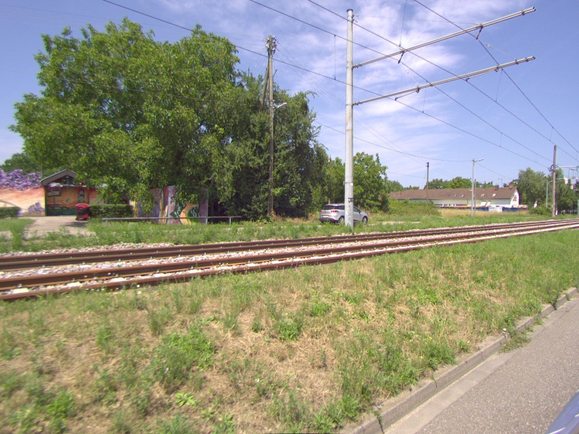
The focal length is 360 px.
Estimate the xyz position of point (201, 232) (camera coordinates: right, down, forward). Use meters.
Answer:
(-2.92, 0.49, 12.00)

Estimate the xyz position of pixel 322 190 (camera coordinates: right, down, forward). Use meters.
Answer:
(2.61, -2.01, 27.80)

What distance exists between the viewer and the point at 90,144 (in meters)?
21.7

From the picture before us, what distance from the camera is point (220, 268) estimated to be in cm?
702

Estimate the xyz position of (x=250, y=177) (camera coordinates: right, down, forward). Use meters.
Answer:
(-2.53, -2.48, 23.27)

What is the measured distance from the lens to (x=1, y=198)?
120ft

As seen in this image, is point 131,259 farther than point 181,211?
No

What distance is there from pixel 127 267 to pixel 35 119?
21.3 metres

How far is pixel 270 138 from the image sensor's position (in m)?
22.8

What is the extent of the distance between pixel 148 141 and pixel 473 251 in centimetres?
1857

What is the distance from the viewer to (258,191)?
22615mm

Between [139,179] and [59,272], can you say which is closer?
[59,272]

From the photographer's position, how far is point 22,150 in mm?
23027

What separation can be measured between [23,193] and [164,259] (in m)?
38.5

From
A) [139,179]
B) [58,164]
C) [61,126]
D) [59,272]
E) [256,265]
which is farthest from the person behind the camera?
[58,164]

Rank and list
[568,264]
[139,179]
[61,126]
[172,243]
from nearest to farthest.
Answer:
[568,264] → [172,243] → [61,126] → [139,179]

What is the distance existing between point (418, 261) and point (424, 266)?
134 millimetres

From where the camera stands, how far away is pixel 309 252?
888cm

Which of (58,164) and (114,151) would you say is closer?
(114,151)

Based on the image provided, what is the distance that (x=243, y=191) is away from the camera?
22540 millimetres

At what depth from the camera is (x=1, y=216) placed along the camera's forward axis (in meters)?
30.5

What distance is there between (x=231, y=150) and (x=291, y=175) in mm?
4304

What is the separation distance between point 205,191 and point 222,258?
1531 cm
